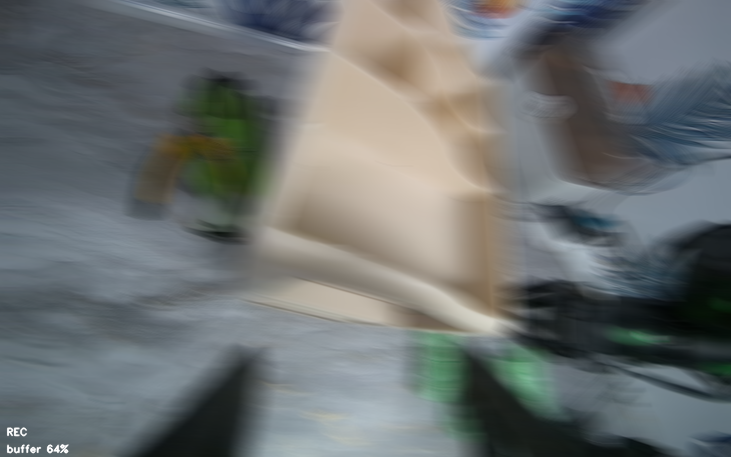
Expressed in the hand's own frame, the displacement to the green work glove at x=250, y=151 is 16 cm to the left, 0 cm up and 30 cm forward.
